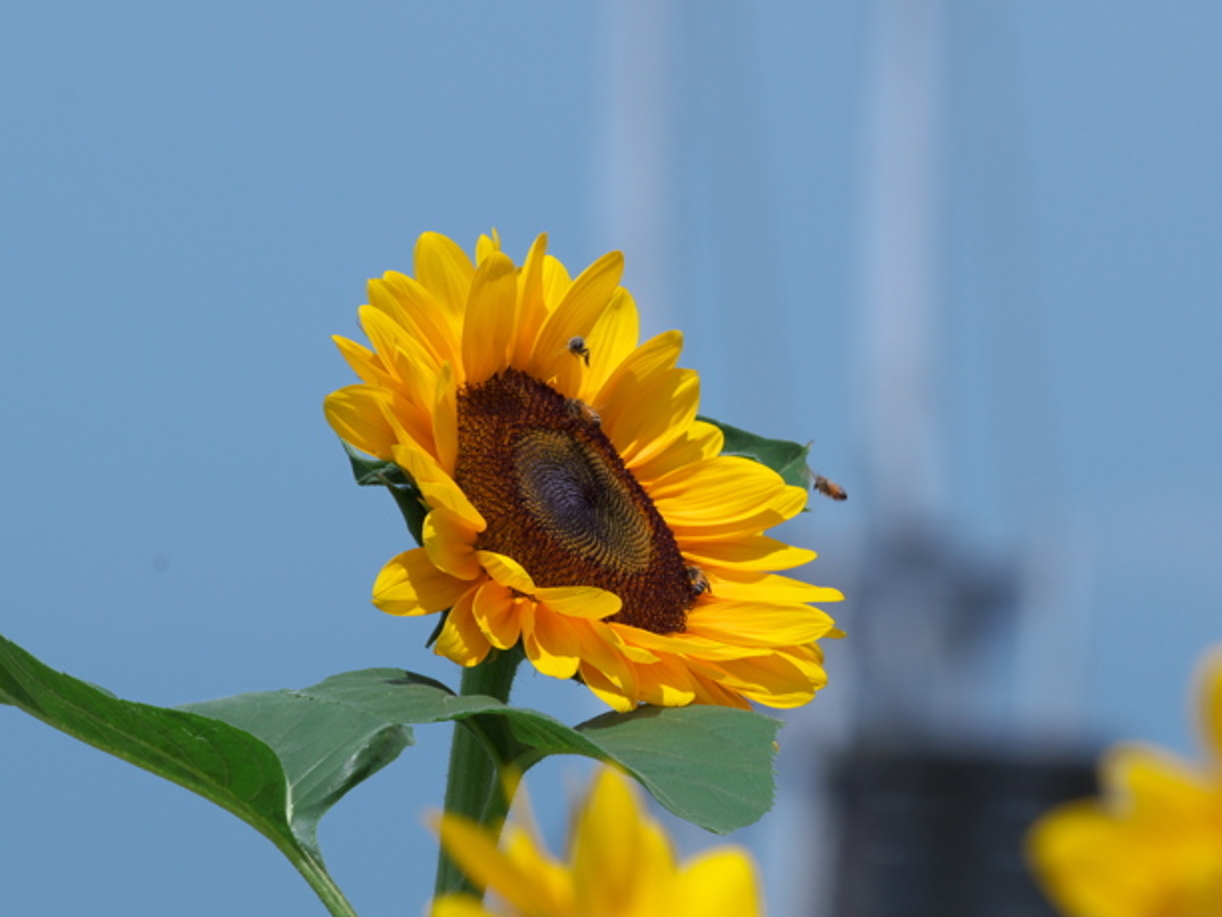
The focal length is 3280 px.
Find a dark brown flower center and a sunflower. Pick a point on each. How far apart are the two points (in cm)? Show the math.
Dark brown flower center: at (567, 501), depth: about 100.7 cm
Sunflower: at (573, 487), depth: about 101.4 cm
Offset across the image: about 0.5 cm
Depth offset = 101.4 - 100.7 = 0.7 cm
Distance = sqrt(offset across the image^2 + depth offset^2) = sqrt(0.5^2 + 0.7^2) = 0.9 cm
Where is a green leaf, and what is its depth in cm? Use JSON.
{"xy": [176, 746], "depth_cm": 89.7}
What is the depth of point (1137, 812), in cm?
57.1
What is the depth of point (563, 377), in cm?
102.7
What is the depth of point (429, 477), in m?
0.940
